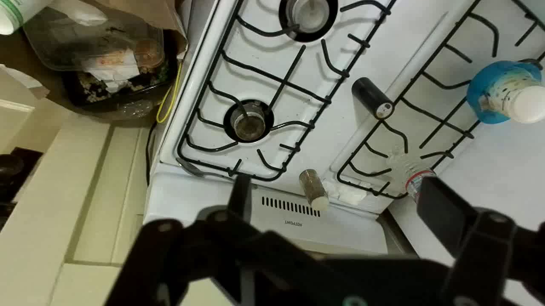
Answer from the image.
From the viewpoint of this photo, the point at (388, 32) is 560 millimetres away.
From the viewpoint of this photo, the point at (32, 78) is 541 millimetres away.
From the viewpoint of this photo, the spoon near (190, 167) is 610 millimetres away.
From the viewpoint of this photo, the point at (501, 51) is 593 millimetres away.
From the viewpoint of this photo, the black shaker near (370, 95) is 552 millimetres away.
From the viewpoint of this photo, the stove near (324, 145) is 659 millimetres away.
